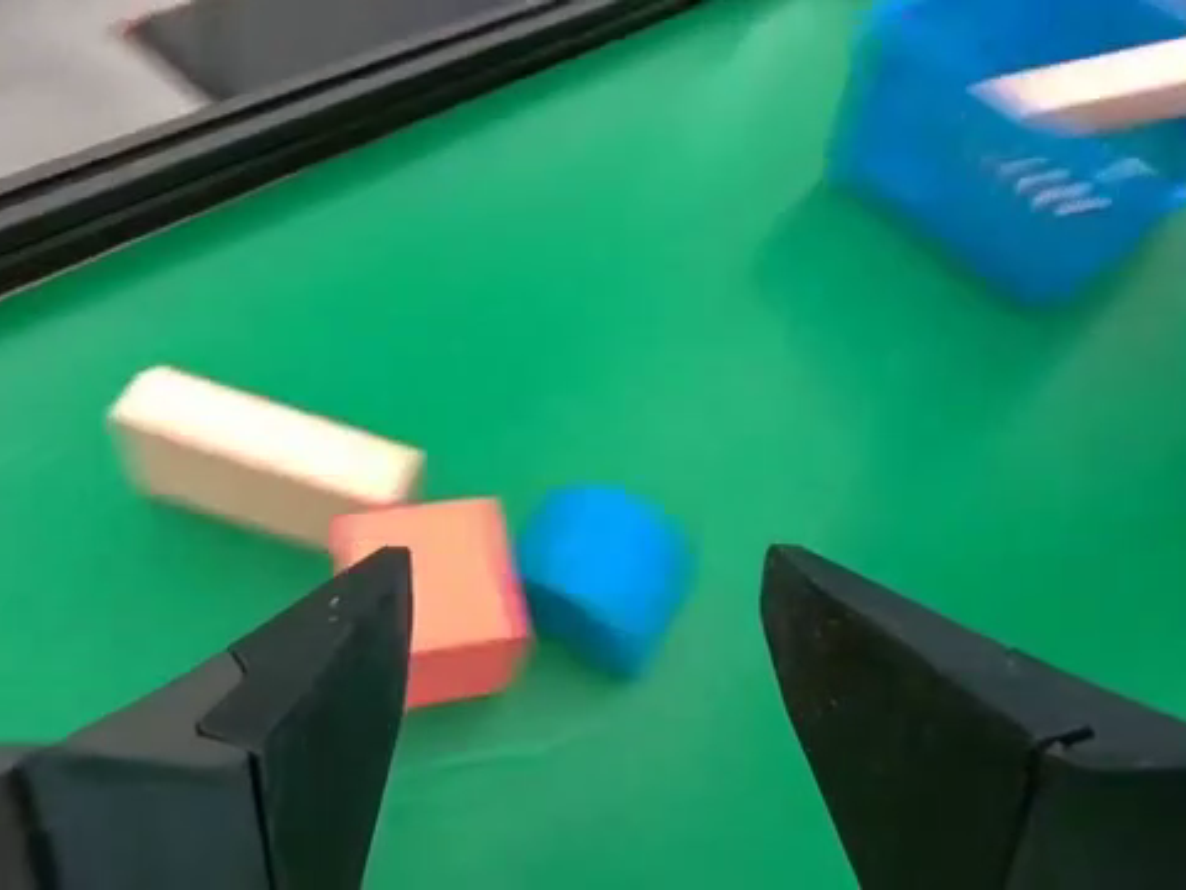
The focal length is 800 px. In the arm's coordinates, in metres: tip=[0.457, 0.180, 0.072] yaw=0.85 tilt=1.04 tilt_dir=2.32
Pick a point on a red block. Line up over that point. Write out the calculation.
Red block: at (436, 597)
Going straight down, the gripper lands at: (504, 764)
Offset right in the picture ≈ -0.018 m
Offset up in the picture ≈ 0.020 m
Picture right, in the arm's axes = (cos(yaw), sin(yaw)) = (cos(0.85), sin(0.85)) = (0.660, 0.751)
Picture up, in the arm's axes = (-sin(yaw), cos(yaw)) = (-0.751, 0.660)
Move = offset right * picture right + offset up * picture up = -0.018 * (0.660, 0.751) + 0.020 * (-0.751, 0.660) = (-0.027, 0.000) m
Goal = tip + move = (0.457, 0.180) + (-0.027, 0.000) = (0.430, 0.180) m
Length of the move = sqrt((-0.027)^2 + 0.000^2) = 0.027 m
Lined up to begin with (within 0.02 m)? 0.027 >= 0.02, so no
